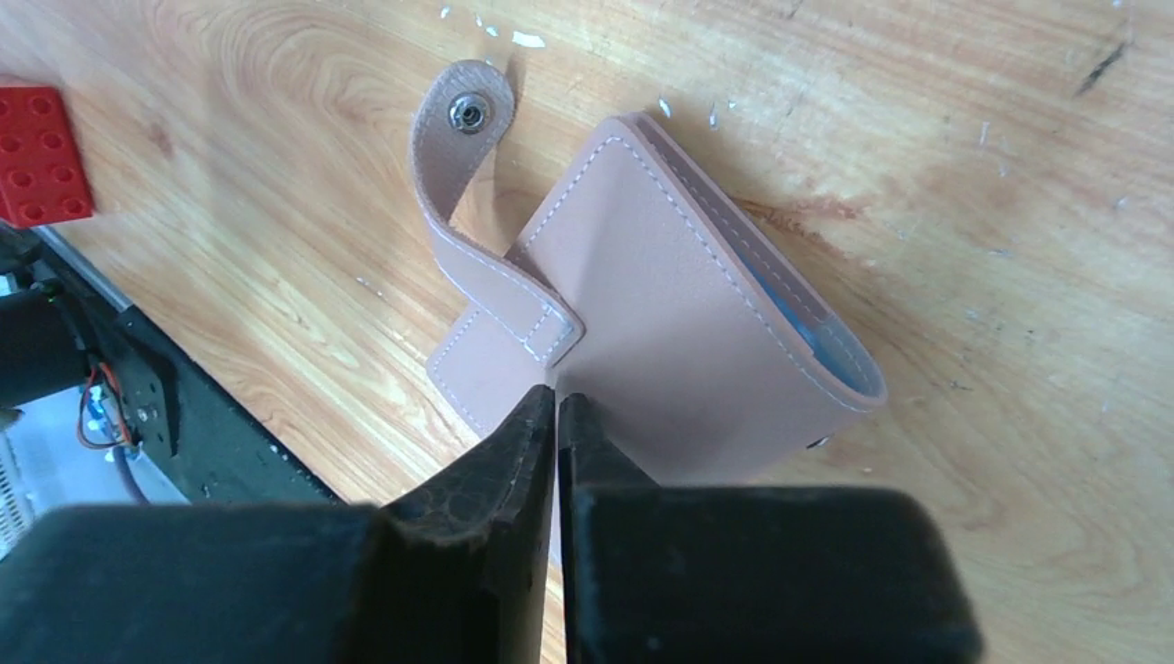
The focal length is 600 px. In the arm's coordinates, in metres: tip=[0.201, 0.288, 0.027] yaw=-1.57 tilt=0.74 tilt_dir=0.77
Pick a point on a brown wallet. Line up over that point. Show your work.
Brown wallet: at (645, 307)
Where the gripper would land: (588, 379)
Gap right in the image ≈ 0.026 m
Gap up in the image ≈ 0.030 m
Image right, in the arm's axes = (cos(yaw), sin(yaw)) = (cos(-1.57), sin(-1.57)) = (0.001, -1.000)
Image up, in the arm's axes = (-sin(yaw), cos(yaw)) = (1.000, 0.001)
Move = gap right × image right + gap up × image up = 0.026 × (0.001, -1.000) + 0.030 × (1.000, 0.001) = (0.030, -0.026) m
New position = tip + move = (0.201, 0.288) + (0.030, -0.026) = (0.231, 0.262) m
Distance to move = √(0.030² + (-0.026)²) = 0.040 m
Lined up before the move (within 0.02 m)? 0.040 ≥ 0.02, so no
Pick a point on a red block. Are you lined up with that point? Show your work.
Red block: at (42, 176)
Where the gripper would land: (588, 379)
Gap right in the image ≈ -0.307 m
Gap up in the image ≈ 0.038 m
Image right, in the arm's axes = (cos(yaw), sin(yaw)) = (cos(-1.57), sin(-1.57)) = (0.001, -1.000)
Image up, in the arm's axes = (-sin(yaw), cos(yaw)) = (1.000, 0.001)
Move = gap right × image right + gap up × image up = -0.307 × (0.001, -1.000) + 0.038 × (1.000, 0.001) = (0.038, 0.307) m
New position = tip + move = (0.201, 0.288) + (0.038, 0.307) = (0.239, 0.595) m
Distance to move = √(0.038² + 0.307²) = 0.309 m
Lined up (within 0.02 m)? 0.309 ≥ 0.02, so no
